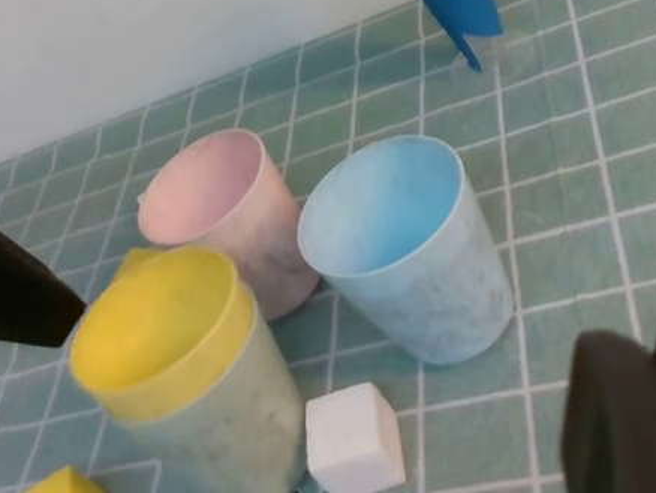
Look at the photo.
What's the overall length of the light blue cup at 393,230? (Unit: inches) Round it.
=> 4
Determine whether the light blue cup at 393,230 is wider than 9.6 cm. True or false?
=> False.
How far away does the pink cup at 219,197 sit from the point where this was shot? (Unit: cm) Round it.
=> 50
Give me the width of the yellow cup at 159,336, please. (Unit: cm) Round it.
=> 8
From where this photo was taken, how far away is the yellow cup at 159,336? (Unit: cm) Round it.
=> 41
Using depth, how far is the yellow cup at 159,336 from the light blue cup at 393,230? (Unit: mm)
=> 119
